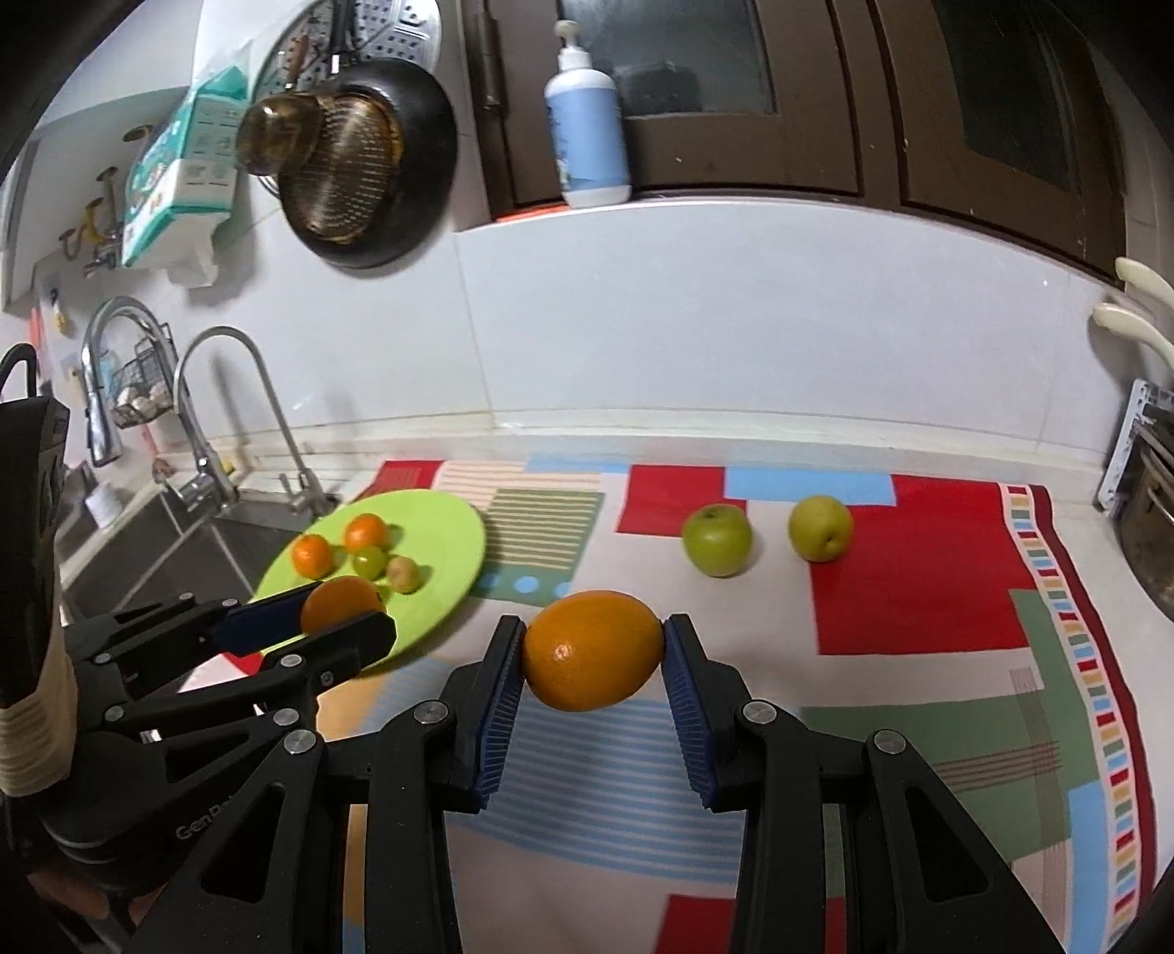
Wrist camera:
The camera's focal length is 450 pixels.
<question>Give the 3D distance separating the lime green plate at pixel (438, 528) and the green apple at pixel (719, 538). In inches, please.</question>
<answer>9.3 inches</answer>
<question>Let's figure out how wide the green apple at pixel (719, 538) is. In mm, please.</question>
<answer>47 millimetres</answer>
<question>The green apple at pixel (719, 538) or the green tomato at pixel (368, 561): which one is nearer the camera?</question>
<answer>The green apple</answer>
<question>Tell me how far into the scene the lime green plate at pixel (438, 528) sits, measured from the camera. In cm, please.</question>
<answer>38.0 centimetres</answer>
